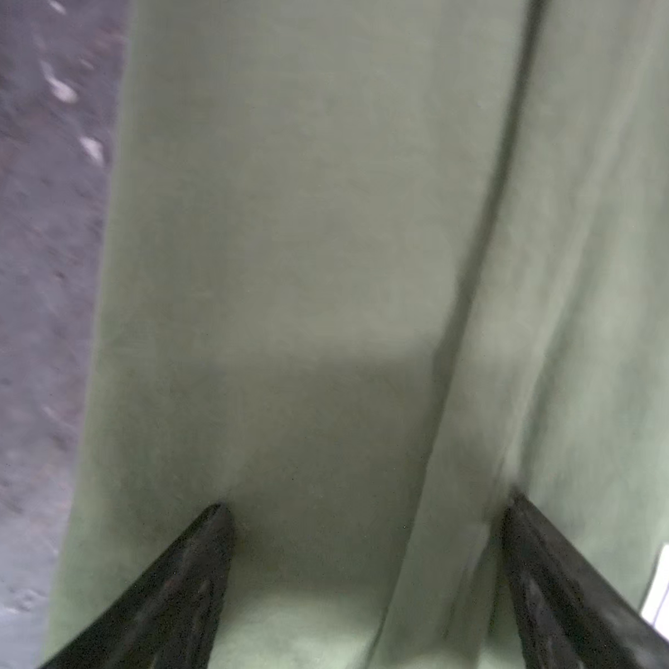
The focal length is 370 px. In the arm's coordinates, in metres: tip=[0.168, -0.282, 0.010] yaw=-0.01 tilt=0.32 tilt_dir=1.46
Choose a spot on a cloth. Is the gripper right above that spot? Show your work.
Cloth: at (498, 245)
Going straight down, the gripper lands at: (365, 534)
Gap right in the picture ≈ 0.031 m
Gap up in the picture ≈ 0.068 m
Picture right, in the arm's axes = (cos(yaw), sin(yaw)) = (cos(-0.01), sin(-0.01)) = (1.000, -0.010)
Picture up, in the arm's axes = (-sin(yaw), cos(yaw)) = (0.010, 1.000)
Move = gap right · picture right + gap up · picture up = 0.031 · (1.000, -0.010) + 0.068 · (0.010, 1.000) = (0.032, 0.068) m
Target = tip + move = (0.168, -0.282) + (0.032, 0.068) = (0.200, -0.214) m
Length of the move = √(0.032² + 0.068²) = 0.075 m
Lined up (within 0.02 m)? 0.075 ≥ 0.02, so no
